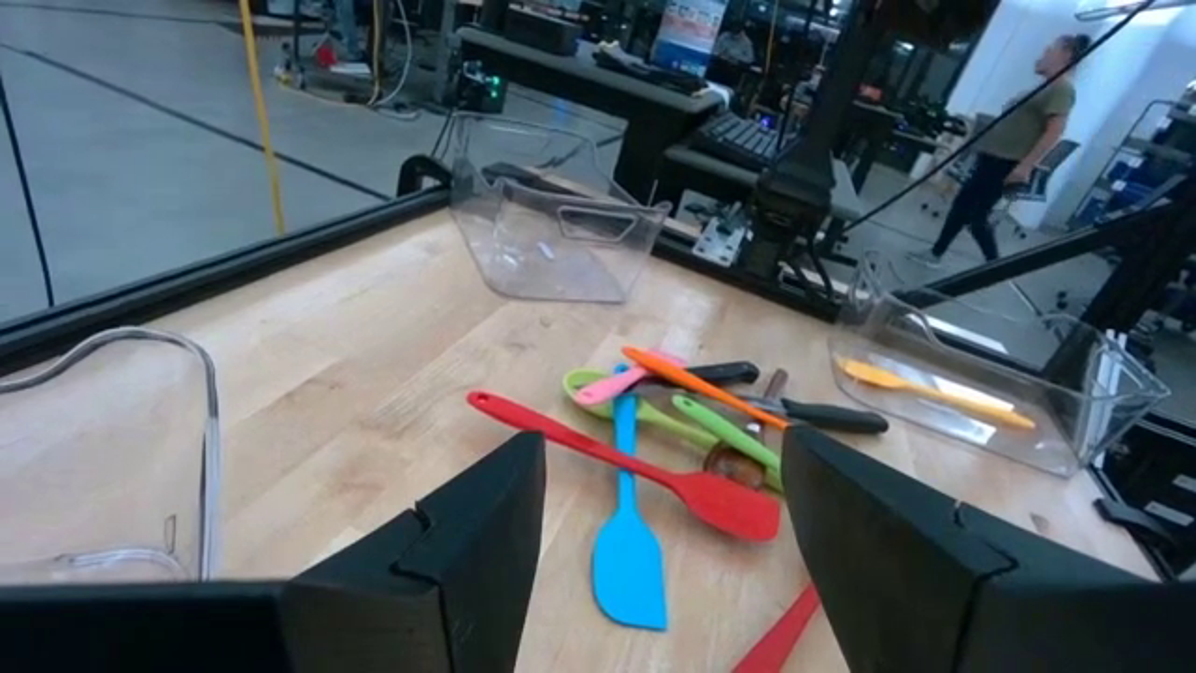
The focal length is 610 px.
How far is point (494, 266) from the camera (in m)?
0.534
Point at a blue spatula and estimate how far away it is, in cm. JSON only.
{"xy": [628, 559], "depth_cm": 32.6}
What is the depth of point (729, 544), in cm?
36.4
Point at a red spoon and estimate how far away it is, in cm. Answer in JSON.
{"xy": [733, 507], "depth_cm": 36.5}
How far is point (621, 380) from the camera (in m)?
0.425
